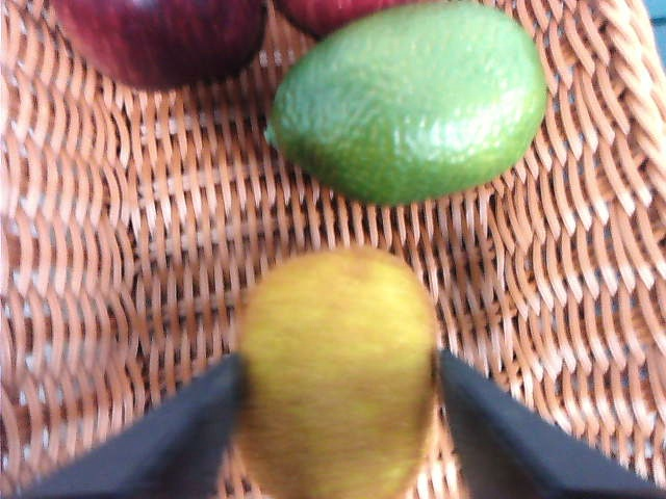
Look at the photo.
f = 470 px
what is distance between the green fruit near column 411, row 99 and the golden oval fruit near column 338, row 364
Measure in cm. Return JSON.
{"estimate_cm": 7.2}
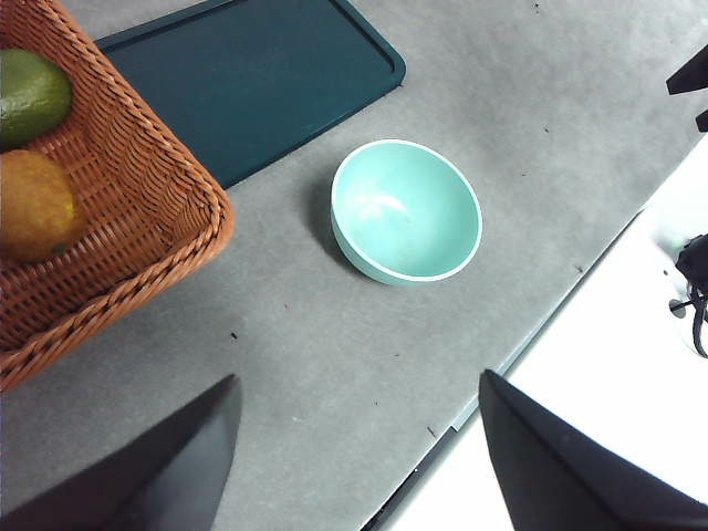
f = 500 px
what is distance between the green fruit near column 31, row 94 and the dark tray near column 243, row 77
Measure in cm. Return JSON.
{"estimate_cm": 17.1}
